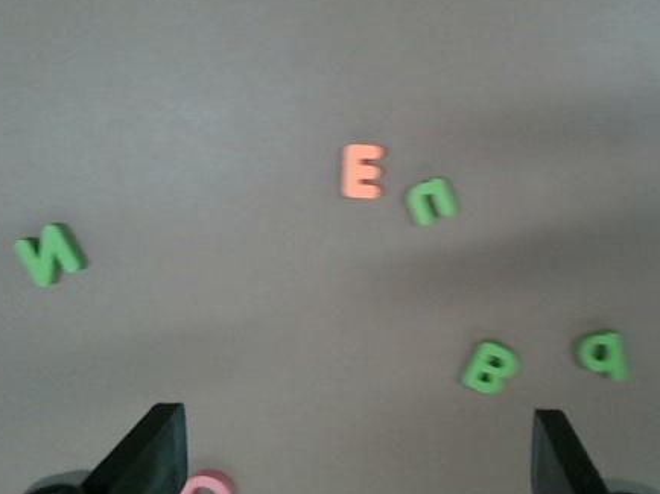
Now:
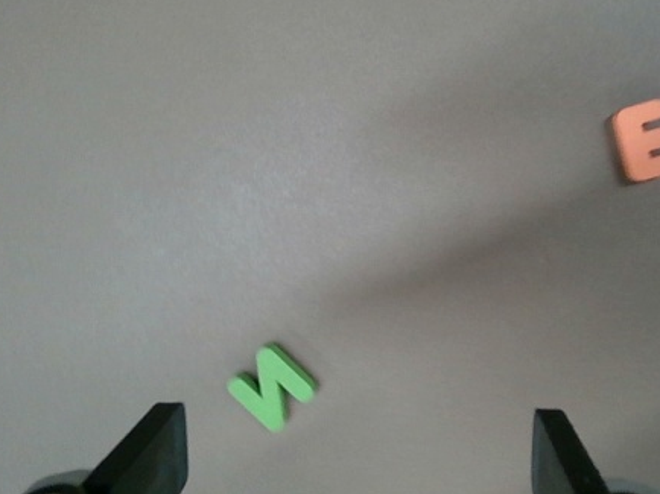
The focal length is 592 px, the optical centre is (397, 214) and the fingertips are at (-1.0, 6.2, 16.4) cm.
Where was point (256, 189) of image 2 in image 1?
[83, 108]
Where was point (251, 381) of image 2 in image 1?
[33, 246]
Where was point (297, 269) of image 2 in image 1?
[95, 176]
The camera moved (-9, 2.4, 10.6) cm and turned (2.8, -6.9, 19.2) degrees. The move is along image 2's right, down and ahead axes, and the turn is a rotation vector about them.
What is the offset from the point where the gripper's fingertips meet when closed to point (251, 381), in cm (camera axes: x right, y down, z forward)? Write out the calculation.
In image 1: (33, 246)
Lens distortion: small
With the camera's turn undone = (33, 246) rotated by (-2.8, 6.9, -19.2) degrees = (154, 372)
Disparity in x = 154 - 251 = -97 px
Pixels from centre = 154 - 397 = -243 px
Depth = (focal length * move right - pixels from centre * move ahead) / disparity = (592 * (-9) - (-243) * 10.6) / (-97) = (-5328 - (-2575.8)) / (-97) = -2752.2 / (-97) = 28.4 cm
Right of the camera = (x - centre x) * depth / focal length = (251 - 397) * 28.4 / 592 = -7.0 cm
Down from the camera = (y - centre y) * depth / focal length = (381 - 214) * 28.4 / 592 = 8.0 cm
From the fingertips = (right, down, depth) - fingertips = (-7.0, 8.0, 28.4) - (-1.0, 6.2, 16.4) = (-6.0, 1.8, 12.0) cm
Would the fingertips close on that exact spot? no
